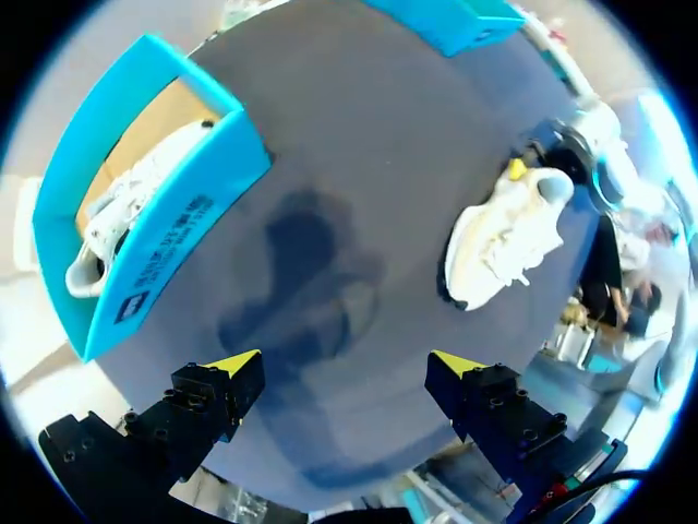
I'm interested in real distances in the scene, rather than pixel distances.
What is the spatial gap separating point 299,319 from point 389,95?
35.8 centimetres

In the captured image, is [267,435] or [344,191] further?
[267,435]

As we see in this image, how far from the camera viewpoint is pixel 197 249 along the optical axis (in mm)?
267

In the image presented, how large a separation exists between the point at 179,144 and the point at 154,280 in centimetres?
16.7

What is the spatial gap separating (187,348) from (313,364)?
0.203 metres

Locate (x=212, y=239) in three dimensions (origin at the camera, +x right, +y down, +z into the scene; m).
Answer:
(-0.180, -0.036, 0.268)

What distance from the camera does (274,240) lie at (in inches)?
11.09

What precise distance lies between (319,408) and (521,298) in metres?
0.426

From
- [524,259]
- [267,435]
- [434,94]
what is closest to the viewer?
[524,259]

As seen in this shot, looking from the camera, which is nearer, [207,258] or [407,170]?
[207,258]

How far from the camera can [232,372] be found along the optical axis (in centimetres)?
7.8

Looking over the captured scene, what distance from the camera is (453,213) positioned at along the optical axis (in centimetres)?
31.4

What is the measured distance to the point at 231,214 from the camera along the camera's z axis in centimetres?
26.9

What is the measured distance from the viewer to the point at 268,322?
29.3 cm

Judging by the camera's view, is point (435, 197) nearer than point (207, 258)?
No

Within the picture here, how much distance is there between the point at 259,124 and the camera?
0.258 meters

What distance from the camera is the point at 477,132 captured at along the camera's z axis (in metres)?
0.306

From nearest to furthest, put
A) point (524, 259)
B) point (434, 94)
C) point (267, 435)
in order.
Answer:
point (524, 259)
point (434, 94)
point (267, 435)

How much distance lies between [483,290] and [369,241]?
0.168m

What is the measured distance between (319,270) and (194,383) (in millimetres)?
239

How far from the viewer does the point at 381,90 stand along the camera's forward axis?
0.904 ft

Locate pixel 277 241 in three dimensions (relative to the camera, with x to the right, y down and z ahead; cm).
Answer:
(-8.8, -3.2, 28.3)

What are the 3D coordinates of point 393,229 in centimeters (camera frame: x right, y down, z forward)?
(6.1, -5.0, 30.3)
